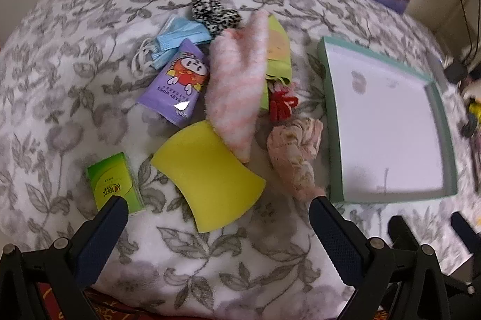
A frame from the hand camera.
4 cm wide hole, the fuzzy pink-striped sock located at (238, 92) pass or not
Answer yes or no.
no
Please give distance of the fuzzy pink-striped sock located at (238, 92) from the yellow foam sponge located at (206, 176). Give it in cm. A rough figure will do. Tell me briefly.
Approximately 8 cm.
i need the depth for the fuzzy pink-striped sock located at (238, 92)
Give it in cm. A rough figure will do. Tell me briefly.
Roughly 20 cm from the viewpoint.
